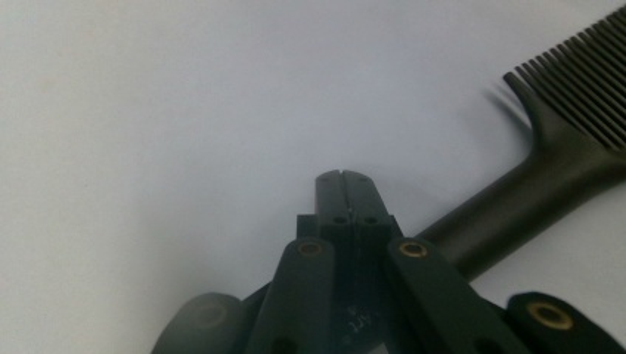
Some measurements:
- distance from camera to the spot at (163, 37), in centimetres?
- About 14.9 centimetres
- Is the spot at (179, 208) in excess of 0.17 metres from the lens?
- Nope
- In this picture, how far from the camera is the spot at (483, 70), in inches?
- About 4.6 inches
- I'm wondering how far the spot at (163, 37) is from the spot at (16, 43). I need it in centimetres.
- About 8.5 centimetres
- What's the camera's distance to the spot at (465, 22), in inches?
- About 4.9 inches
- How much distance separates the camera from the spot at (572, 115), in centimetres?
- About 10.3 centimetres
